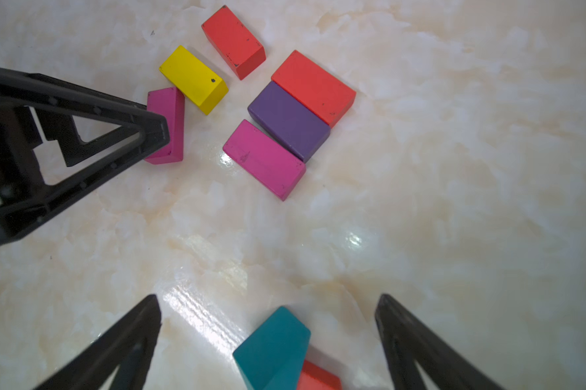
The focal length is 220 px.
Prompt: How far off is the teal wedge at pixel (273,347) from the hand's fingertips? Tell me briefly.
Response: Looks like 5.1 cm.

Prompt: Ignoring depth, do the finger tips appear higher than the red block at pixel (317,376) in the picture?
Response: Yes.

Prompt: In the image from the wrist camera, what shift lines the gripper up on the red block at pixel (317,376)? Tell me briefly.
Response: 2.9 cm right and 6.5 cm down to line up with the red block at pixel (317,376).

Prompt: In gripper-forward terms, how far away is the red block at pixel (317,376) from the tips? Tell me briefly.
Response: Roughly 0.7 cm.

